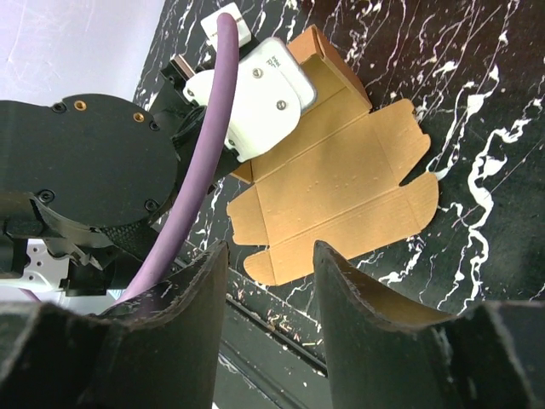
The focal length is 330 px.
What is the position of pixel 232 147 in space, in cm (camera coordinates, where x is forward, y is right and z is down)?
(21.2, -2.8, -3.8)

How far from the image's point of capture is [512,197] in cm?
27.0

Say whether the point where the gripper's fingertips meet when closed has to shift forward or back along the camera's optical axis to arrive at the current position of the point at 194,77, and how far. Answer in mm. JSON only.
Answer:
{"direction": "forward", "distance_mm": 56}

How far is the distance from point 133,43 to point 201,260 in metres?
0.780

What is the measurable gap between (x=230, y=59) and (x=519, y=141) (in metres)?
0.263

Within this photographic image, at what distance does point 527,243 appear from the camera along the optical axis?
258 mm

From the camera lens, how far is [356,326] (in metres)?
0.077

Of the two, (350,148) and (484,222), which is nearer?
(484,222)

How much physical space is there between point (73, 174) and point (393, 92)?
12.52 inches

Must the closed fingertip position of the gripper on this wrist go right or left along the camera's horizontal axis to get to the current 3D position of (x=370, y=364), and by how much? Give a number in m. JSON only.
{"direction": "right", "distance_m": 0.021}

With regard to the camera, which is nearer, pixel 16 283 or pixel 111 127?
pixel 111 127

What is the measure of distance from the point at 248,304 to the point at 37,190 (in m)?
0.339

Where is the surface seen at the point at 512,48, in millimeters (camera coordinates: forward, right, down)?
(288, 206, -140)

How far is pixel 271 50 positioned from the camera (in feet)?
0.555

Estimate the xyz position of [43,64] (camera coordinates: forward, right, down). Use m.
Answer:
(0.634, -0.449, -0.277)

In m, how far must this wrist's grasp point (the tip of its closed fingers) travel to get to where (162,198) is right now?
0.056

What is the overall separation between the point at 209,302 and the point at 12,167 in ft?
0.293

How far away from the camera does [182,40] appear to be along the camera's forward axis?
64.5 centimetres

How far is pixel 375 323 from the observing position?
63 mm

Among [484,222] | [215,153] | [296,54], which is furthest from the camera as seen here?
[296,54]

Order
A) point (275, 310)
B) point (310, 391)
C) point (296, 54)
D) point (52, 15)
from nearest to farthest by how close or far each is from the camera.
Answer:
point (296, 54), point (310, 391), point (275, 310), point (52, 15)

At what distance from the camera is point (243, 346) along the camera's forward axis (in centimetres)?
41.1

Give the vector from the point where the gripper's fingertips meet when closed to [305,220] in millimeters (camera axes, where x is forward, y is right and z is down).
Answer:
(242, 36, -5)

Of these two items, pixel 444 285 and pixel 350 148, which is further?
pixel 350 148

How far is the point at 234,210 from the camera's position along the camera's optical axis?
466mm

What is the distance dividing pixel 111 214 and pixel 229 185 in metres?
0.349

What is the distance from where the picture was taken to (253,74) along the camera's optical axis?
17.0 centimetres
